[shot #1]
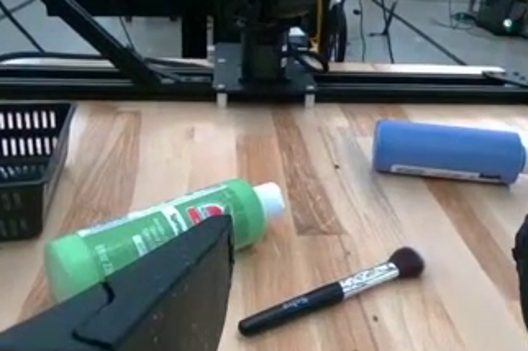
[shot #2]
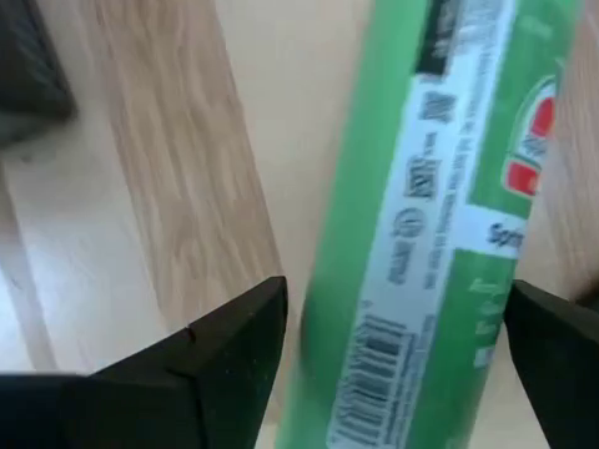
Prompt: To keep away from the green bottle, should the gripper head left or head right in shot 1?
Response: Right

